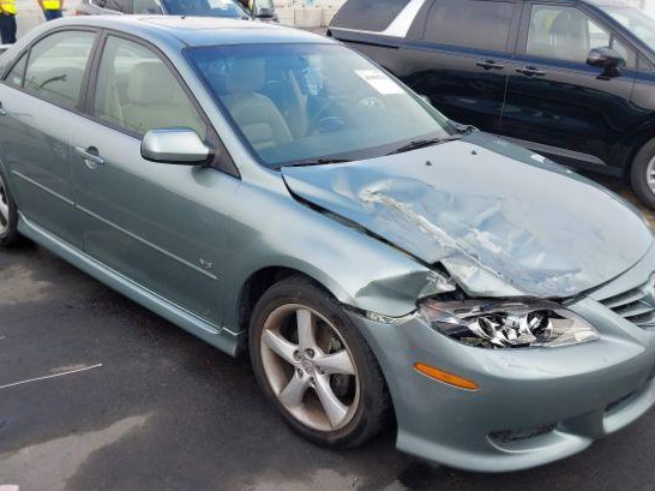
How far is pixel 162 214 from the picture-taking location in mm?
2954

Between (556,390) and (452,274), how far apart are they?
1.67 feet

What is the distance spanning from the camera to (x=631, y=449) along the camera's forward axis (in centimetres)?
268

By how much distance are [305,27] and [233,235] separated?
23367 mm

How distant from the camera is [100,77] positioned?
3378mm

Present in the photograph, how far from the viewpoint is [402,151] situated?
3089 millimetres

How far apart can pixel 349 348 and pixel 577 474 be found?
3.51 ft

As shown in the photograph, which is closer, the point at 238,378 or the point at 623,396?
the point at 623,396

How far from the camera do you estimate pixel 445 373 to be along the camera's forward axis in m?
2.12

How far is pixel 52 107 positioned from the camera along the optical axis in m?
3.61

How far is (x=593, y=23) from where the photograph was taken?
5.83 m

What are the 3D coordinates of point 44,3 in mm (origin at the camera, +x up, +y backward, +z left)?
(5224, -13576, 6091)

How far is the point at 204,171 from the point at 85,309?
4.66 feet

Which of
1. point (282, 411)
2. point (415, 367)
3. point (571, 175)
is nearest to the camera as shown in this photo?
point (415, 367)

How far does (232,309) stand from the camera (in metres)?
2.79

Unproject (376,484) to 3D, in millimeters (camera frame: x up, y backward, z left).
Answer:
(-920, -2463, -187)

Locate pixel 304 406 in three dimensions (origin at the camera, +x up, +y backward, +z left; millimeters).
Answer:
(-683, -2709, 99)

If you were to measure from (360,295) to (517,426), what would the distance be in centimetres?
69

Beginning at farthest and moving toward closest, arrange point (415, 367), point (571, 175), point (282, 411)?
point (571, 175), point (282, 411), point (415, 367)

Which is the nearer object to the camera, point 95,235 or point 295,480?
point 295,480

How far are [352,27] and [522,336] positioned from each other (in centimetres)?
586

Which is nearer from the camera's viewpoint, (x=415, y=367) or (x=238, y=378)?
(x=415, y=367)

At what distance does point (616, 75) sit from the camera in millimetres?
5572
